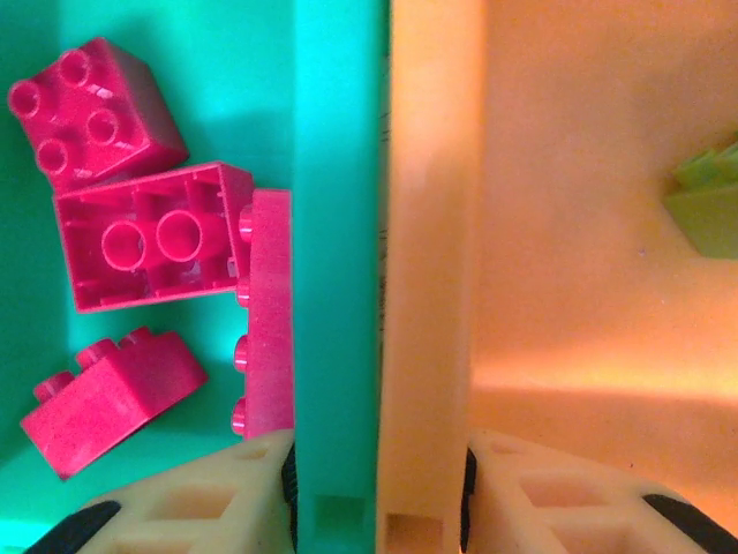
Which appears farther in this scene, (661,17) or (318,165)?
(661,17)

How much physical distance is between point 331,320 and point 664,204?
0.098m

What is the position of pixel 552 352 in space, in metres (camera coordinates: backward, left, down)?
(-0.127, -0.051, 0.021)

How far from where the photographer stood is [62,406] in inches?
4.79

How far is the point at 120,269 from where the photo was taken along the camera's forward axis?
4.73 inches

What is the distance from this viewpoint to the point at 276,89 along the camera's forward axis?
0.131 meters

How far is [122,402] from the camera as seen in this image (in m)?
0.120

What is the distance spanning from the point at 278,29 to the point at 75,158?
0.067 metres

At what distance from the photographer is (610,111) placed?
11.6 cm

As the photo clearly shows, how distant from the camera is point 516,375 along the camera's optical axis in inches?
5.06

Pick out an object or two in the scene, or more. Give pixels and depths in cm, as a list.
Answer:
- walls (347, 232): 6.1 cm

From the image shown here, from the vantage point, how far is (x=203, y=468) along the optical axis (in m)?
0.073

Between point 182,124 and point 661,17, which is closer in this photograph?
point 661,17

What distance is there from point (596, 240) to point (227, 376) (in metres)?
0.115

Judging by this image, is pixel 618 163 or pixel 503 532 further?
pixel 618 163

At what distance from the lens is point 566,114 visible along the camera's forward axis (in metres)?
0.117

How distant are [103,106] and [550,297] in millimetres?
134

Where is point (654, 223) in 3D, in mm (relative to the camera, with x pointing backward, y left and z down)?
(-116, -73, -14)
